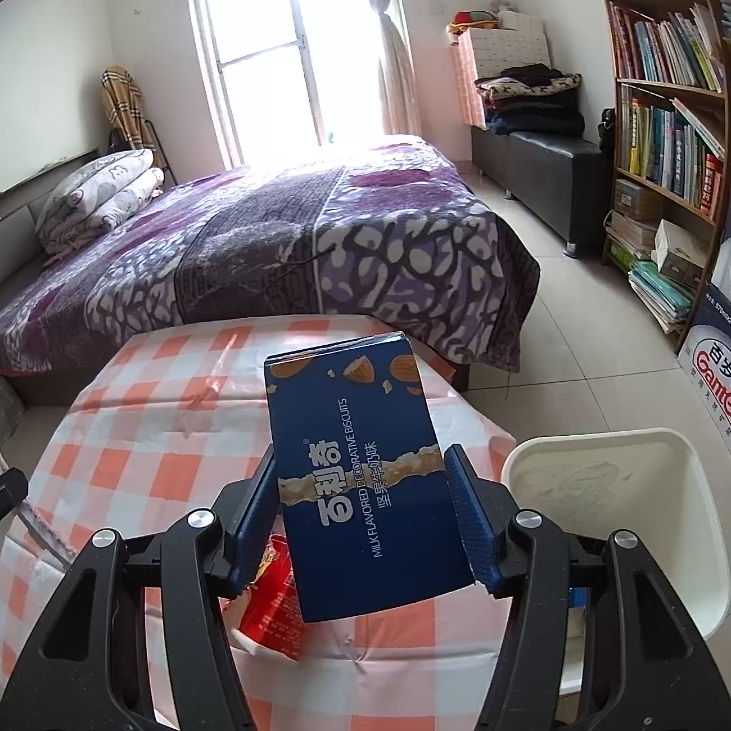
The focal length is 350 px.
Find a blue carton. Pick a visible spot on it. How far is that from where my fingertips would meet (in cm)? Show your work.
Where the fingertips would meet: pixel (370, 462), depth: about 12.9 cm
Blue carton: pixel (368, 514), depth: about 9.6 cm
Ahead = object depth - fingertip depth = 9.6 - 12.9 = -3.3 cm
Right of the fingertips: about -0.1 cm
Down from the fingertips: about 0.7 cm
Distance = sqrt(ahead^2 + right^2 + down^2) = sqrt((-3.3)^2 + (-0.1)^2 + 0.7^2) = 3.4 cm
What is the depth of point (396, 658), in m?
0.172
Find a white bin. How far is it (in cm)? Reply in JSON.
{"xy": [643, 481], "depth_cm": 28.5}
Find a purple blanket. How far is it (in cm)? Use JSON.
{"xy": [381, 232], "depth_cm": 47.4}
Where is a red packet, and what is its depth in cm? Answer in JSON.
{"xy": [271, 623], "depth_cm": 16.7}
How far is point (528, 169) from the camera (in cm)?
114.9
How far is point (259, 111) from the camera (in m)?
1.938
